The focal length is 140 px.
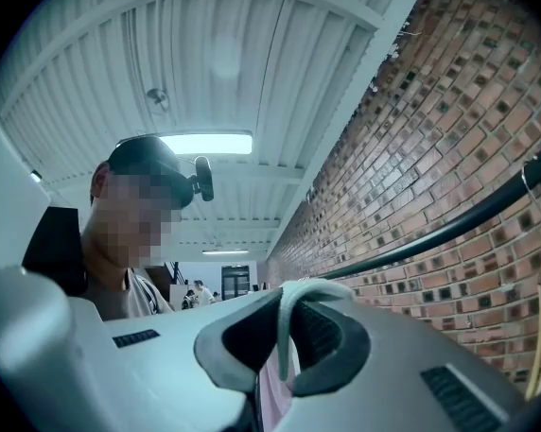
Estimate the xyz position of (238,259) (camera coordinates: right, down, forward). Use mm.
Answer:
(-958, 1295, 4160)

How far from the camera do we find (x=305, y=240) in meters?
1.590

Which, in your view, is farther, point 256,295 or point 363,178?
point 363,178

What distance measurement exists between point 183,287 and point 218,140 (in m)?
6.309

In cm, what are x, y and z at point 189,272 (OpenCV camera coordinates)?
(-354.9, 243.4, 563.0)

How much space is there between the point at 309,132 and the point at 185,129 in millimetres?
1274

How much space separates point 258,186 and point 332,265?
151.1cm

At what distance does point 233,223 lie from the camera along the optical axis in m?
2.957

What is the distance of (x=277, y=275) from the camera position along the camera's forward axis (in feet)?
9.717

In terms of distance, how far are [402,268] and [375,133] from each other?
0.716 m

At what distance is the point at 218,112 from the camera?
1.123 metres

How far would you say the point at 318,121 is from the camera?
125.0 cm

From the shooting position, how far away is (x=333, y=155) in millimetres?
1030

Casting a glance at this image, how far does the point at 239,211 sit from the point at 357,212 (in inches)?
86.25

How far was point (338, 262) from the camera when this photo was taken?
0.968 metres

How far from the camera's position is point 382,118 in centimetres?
54.1

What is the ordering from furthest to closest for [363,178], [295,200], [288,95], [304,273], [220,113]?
[295,200], [304,273], [220,113], [288,95], [363,178]

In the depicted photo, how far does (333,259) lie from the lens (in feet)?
3.384

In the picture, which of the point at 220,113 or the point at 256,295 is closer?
the point at 256,295

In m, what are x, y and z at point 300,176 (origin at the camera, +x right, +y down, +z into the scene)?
(0.375, -0.510, 1.761)

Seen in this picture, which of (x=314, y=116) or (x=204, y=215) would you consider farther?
(x=204, y=215)

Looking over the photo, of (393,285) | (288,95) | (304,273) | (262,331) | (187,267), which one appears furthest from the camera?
(187,267)

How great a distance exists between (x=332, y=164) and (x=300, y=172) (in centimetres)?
75.9
